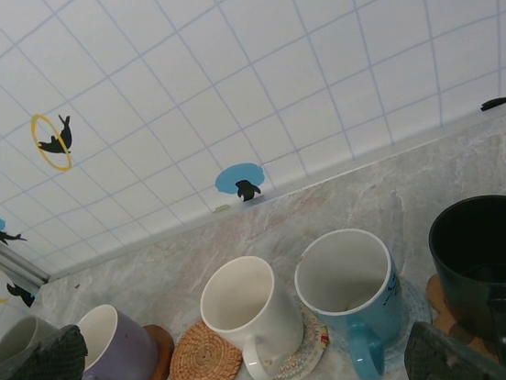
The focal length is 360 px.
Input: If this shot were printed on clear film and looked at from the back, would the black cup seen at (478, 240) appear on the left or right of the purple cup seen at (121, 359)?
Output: Left.
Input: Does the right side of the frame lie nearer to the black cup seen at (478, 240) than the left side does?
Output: Yes.
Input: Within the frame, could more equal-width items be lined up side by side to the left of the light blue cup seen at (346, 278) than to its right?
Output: Yes.
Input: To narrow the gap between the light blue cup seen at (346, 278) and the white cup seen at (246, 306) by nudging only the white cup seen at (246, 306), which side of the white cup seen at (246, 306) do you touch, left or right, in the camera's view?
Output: Left.
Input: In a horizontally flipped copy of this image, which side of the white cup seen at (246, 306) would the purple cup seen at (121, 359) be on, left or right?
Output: Right.
